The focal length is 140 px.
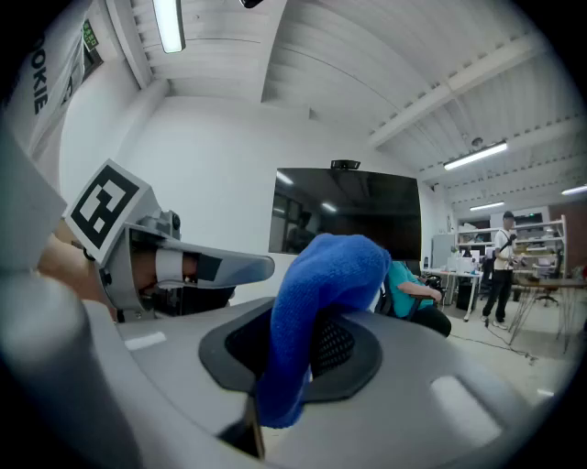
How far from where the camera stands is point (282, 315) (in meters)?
0.080

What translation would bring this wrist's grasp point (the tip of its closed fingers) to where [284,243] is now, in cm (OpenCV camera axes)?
(-6.5, 4.2, 92.1)

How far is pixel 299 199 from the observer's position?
1.048m

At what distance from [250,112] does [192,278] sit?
82.94 inches

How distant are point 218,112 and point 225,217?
4.581 feet

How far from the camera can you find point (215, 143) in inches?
51.21

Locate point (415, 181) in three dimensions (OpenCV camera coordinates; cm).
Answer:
(103.5, -41.9, 93.0)

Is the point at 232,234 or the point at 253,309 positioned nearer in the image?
the point at 253,309

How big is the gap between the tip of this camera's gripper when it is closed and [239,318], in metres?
0.045

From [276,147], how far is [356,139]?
1308mm

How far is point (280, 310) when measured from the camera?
8.0 centimetres

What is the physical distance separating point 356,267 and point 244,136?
1845 millimetres

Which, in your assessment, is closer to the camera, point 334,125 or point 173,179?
point 173,179

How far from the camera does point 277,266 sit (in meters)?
1.354

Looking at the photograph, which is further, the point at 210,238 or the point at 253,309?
the point at 210,238

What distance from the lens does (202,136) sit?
1250mm

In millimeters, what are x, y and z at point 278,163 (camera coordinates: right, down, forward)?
(-185, -774, 1497)

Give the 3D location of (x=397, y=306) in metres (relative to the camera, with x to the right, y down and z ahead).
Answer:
(0.963, 0.711, 1.020)

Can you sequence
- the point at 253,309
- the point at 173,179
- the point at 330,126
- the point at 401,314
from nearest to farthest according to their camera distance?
the point at 253,309
the point at 401,314
the point at 173,179
the point at 330,126

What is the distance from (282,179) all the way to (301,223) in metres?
0.395

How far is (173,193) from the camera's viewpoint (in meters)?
1.148

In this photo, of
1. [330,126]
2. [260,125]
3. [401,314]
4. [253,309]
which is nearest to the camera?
[253,309]

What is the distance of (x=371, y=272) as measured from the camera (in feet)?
0.264

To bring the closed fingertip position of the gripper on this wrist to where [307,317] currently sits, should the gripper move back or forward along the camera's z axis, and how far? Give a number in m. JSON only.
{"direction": "back", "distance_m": 0.027}

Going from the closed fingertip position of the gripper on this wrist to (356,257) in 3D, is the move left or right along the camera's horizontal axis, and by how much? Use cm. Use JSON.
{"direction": "right", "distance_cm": 4.6}

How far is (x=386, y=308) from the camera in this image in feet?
3.538

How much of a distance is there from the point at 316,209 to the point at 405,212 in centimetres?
72.2
